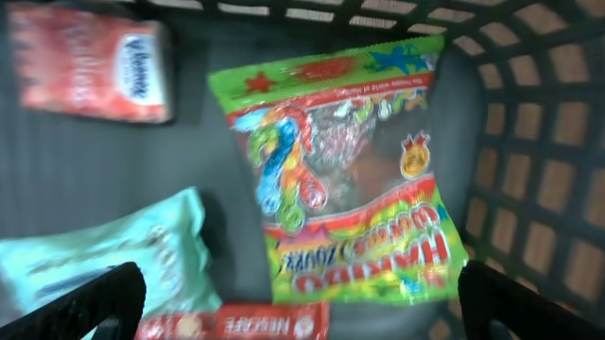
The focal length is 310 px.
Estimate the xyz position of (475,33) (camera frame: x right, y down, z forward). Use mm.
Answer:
(101, -81, 180)

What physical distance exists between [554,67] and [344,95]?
10.7 cm

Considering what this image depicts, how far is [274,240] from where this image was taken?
0.201 metres

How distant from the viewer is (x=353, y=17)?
175 mm

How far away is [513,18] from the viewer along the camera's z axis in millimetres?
158

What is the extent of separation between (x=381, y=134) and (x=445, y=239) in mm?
85

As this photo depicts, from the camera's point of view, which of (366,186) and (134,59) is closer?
(134,59)

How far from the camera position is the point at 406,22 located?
6.95 inches

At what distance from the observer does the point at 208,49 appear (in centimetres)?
18.9

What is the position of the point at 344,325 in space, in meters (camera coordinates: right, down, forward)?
(0.030, 0.114, 0.226)

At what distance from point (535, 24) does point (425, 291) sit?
17.2 cm

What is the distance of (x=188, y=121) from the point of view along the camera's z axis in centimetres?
19.8

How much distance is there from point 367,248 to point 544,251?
9.6 cm

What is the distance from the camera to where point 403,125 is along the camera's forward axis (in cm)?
19.7

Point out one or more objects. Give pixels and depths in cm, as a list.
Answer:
- grey plastic basket (529, 142): 17.0 cm
- thin red bar (255, 323): 20.6 cm
- soft pale blue packet (104, 255): 18.1 cm
- red pack (91, 61): 15.9 cm

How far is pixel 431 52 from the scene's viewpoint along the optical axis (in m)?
0.192

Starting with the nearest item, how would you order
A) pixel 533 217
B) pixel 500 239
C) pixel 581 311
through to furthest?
pixel 581 311 < pixel 533 217 < pixel 500 239

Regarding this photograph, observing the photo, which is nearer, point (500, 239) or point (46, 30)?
point (46, 30)
